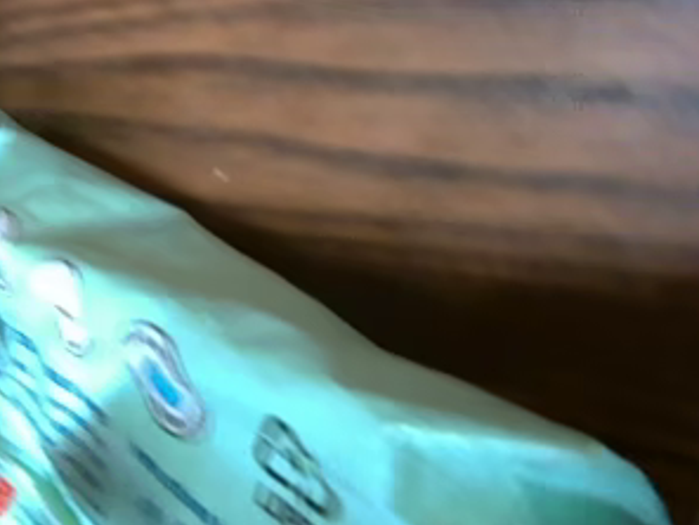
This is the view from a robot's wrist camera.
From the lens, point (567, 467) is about 7 cm away.
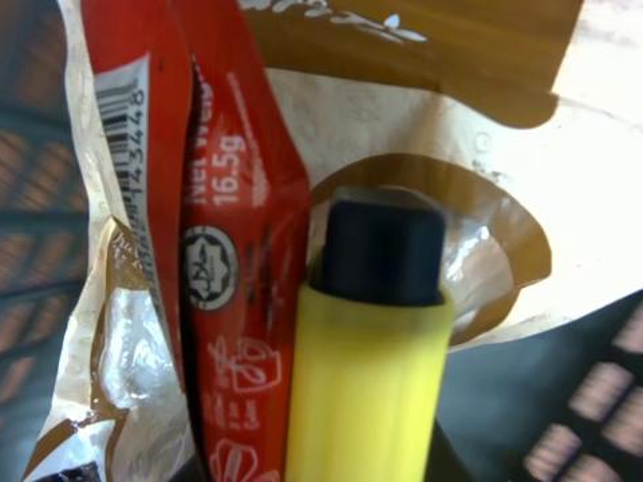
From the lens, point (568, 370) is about 22 cm away.
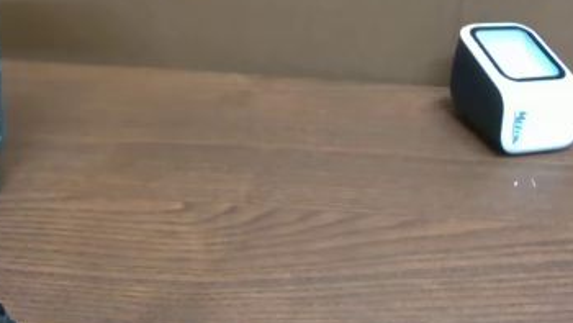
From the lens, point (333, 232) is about 39 cm away.
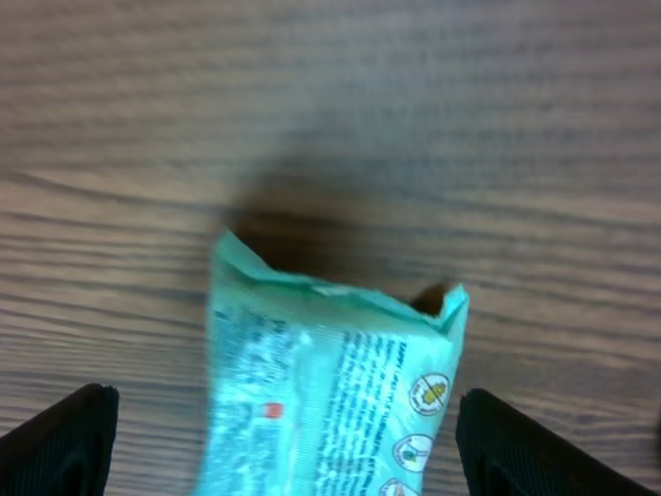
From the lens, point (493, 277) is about 15 cm away.
